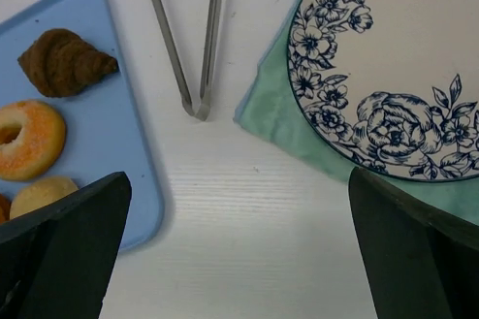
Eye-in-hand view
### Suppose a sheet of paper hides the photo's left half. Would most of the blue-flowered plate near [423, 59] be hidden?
No

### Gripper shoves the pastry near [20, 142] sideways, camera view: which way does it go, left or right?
Left

